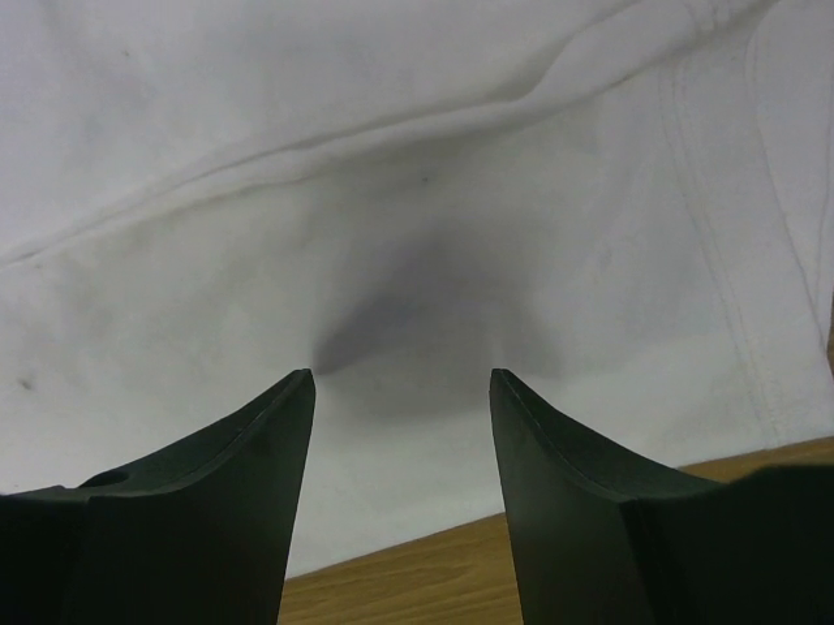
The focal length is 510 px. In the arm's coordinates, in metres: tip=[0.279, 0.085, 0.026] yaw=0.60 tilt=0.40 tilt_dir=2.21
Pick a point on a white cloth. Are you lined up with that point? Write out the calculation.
White cloth: pixel (398, 198)
Where the gripper would land: (401, 357)
Gap right in the picture ≈ 0.000 m
Gap up in the picture ≈ 0.051 m
Picture right, in the arm's axes = (cos(yaw), sin(yaw)) = (cos(0.60), sin(0.60)) = (0.825, 0.565)
Picture up, in the arm's axes = (-sin(yaw), cos(yaw)) = (-0.565, 0.825)
Move = gap right × picture right + gap up × picture up = 0.000 × (0.825, 0.565) + 0.051 × (-0.565, 0.825) = (-0.029, 0.042) m
New position = tip + move = (0.279, 0.085) + (-0.029, 0.042) = (0.250, 0.127) m
Distance to move = √((-0.029)² + 0.042²) = 0.051 m
Lined up (within 0.02 m)? 0.051 ≥ 0.02, so no
